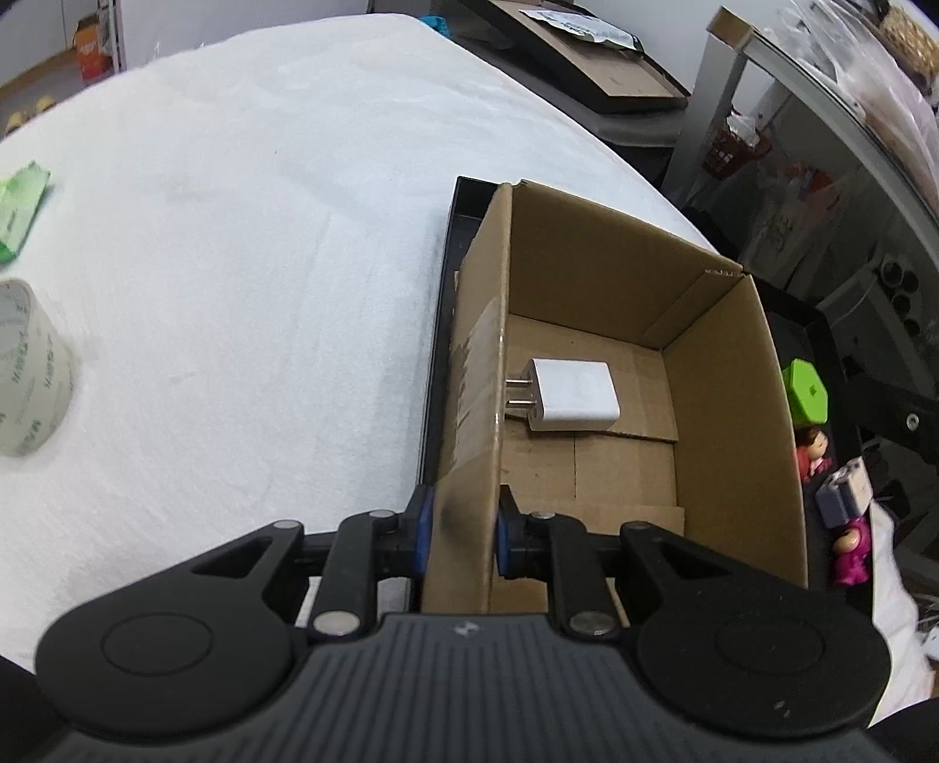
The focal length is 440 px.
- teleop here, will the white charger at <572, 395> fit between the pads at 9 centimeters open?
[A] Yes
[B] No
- A
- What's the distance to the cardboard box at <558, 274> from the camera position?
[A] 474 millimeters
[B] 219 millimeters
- B
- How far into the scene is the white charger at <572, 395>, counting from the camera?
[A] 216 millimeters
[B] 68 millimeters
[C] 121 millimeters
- A
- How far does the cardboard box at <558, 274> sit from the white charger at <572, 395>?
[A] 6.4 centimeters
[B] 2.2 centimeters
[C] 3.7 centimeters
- A
